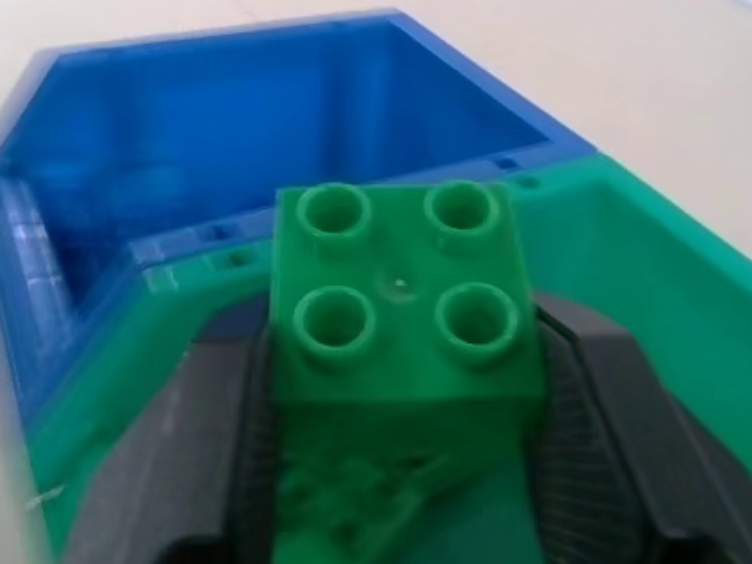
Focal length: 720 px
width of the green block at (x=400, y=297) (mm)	30
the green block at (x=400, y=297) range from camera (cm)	9
